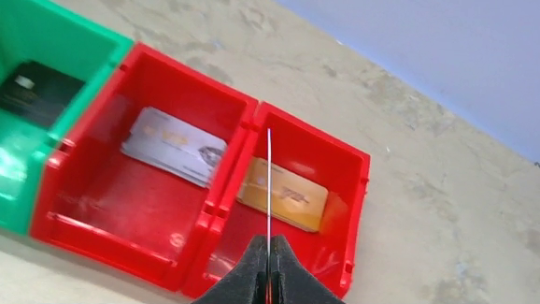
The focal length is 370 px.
For a robot that picked up the gold card at x=299, y=198, which way would it carry it to reach the dark card at x=35, y=93, left or right in the frame?
=> left
Image-space vertical direction needed to move the dark card at x=35, y=93 onto the gold card at x=299, y=198: up or down?
=> down
